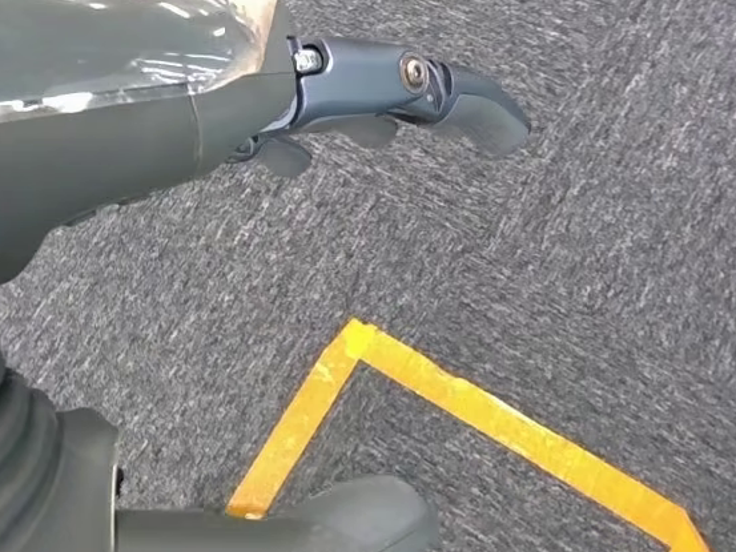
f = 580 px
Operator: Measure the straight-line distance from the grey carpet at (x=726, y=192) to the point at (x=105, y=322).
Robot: Roughly 46.7 cm in a straight line.
